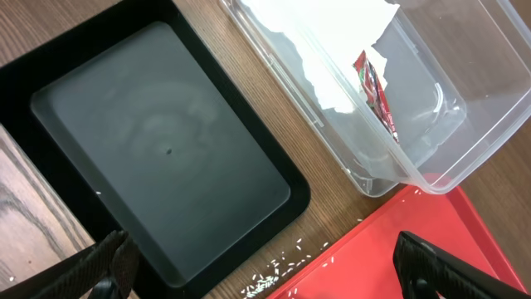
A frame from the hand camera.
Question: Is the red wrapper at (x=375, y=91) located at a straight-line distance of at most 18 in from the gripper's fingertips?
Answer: Yes

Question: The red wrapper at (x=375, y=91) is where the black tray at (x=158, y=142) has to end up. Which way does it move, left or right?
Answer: Right

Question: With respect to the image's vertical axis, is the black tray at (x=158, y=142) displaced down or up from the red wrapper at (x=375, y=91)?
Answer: Down

